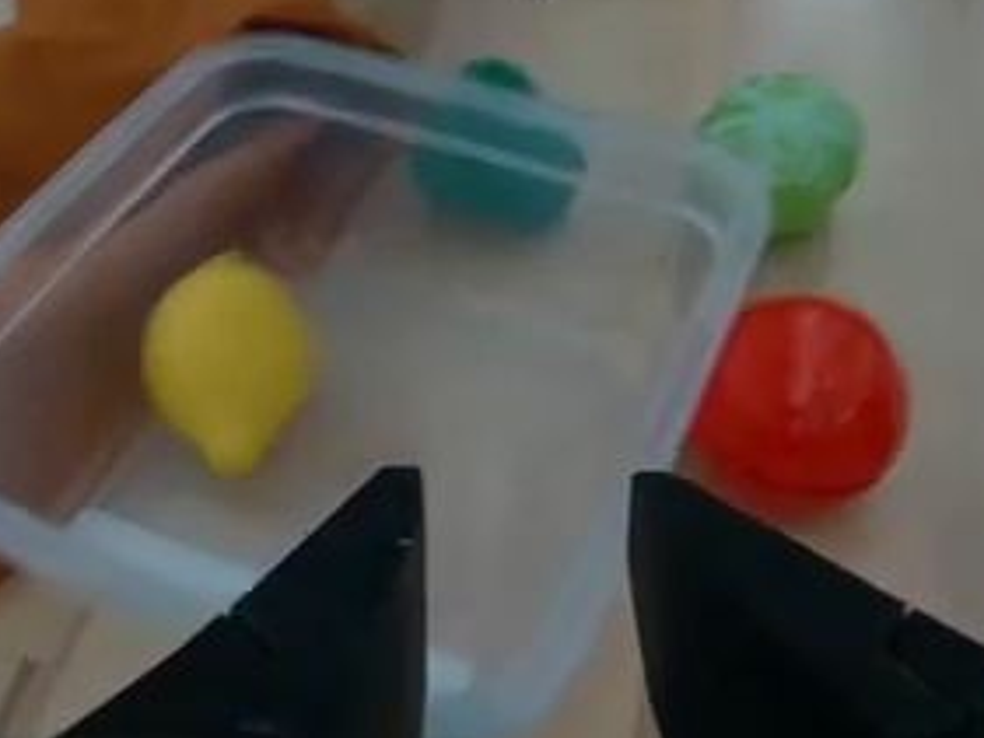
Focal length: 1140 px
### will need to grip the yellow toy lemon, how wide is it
0.046 metres

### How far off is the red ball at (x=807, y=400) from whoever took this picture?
0.268 metres

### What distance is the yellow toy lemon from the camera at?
0.295 metres

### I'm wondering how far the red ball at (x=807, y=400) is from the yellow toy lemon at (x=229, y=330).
0.145 metres

